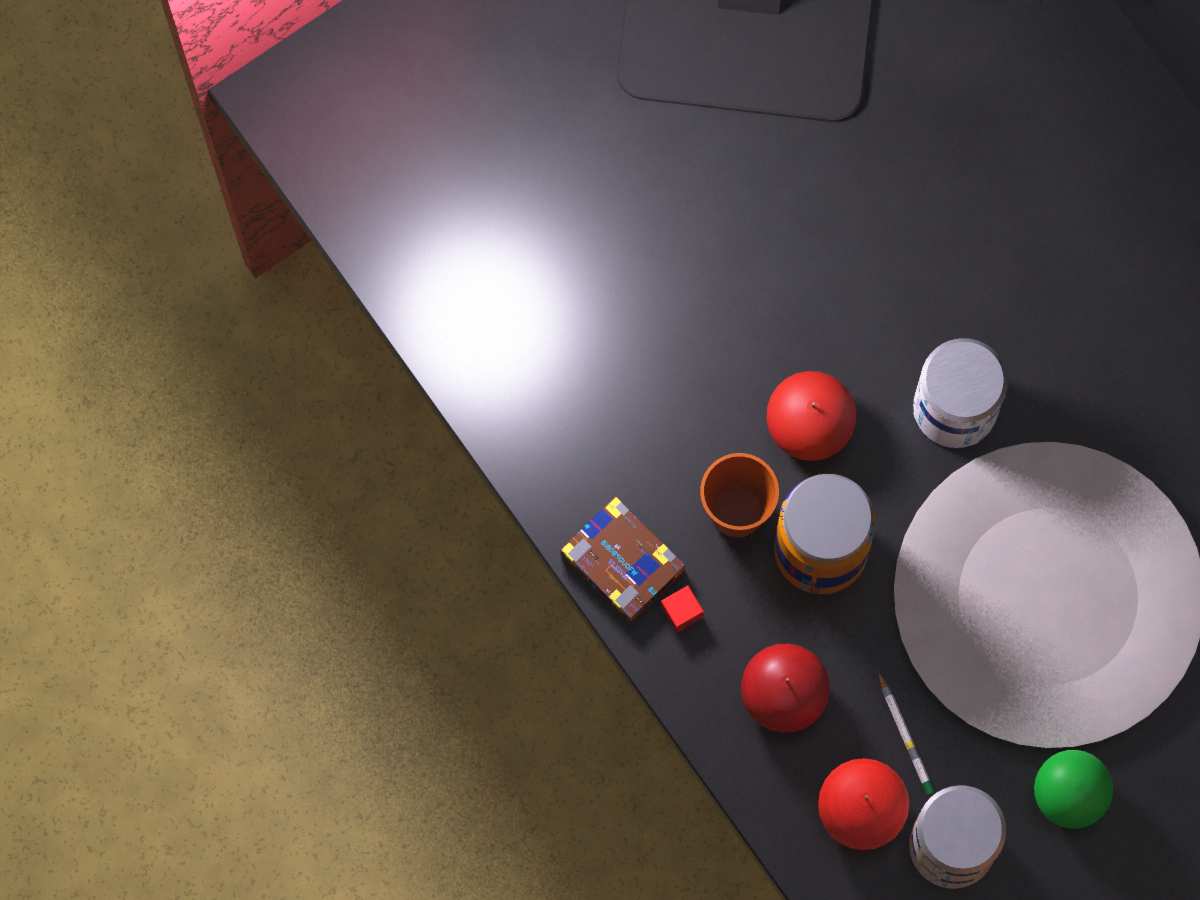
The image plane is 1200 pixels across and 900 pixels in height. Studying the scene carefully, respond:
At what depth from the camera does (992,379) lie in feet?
12.19

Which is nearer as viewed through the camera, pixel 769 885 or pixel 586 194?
pixel 586 194

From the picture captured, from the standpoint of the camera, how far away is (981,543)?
3.79m

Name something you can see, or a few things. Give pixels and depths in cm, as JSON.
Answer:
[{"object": "jar", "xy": [824, 533], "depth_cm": 365.6}, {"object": "pencil", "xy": [906, 736], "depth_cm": 375.1}]

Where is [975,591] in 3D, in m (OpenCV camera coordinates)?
(0.325, 0.123, 3.782)

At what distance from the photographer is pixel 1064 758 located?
3698 millimetres

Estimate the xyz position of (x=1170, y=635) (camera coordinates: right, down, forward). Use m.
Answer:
(0.492, 0.160, 3.764)

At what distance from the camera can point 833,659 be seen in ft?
12.38

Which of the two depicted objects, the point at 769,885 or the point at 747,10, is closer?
the point at 747,10

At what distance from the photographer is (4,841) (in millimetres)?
4377

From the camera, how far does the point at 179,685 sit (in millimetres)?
4411

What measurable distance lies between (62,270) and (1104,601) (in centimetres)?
127.0

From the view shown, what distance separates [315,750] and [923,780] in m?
0.86

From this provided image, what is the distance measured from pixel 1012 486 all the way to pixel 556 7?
0.59 meters

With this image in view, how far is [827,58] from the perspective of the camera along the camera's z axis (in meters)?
3.88

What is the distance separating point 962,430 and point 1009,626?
0.18 meters

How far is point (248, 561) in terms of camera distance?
14.562ft
